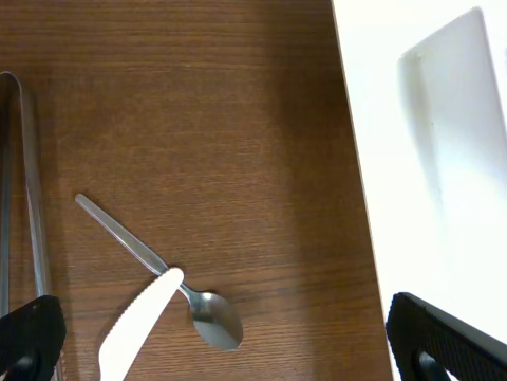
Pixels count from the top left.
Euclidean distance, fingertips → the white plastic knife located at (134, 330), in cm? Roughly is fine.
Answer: 15 cm
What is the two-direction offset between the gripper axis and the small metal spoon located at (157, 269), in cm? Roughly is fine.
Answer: left by 5 cm, down by 7 cm
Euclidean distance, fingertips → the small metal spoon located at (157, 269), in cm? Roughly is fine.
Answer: 14 cm
